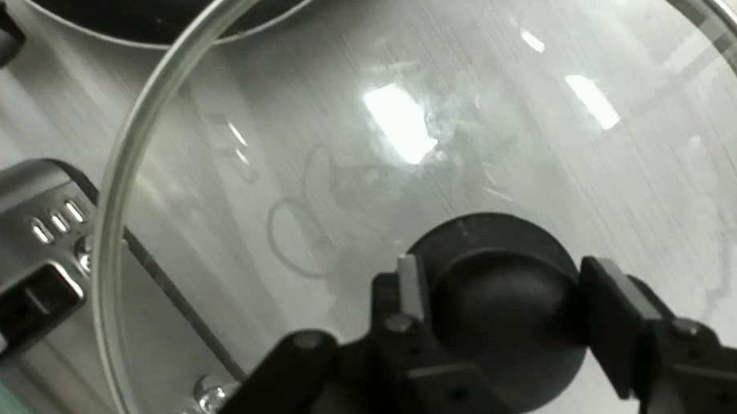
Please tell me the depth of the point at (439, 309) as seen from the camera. approximately 0.156 m
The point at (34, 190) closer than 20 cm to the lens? nope
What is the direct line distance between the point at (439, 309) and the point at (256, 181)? approximately 0.286 m
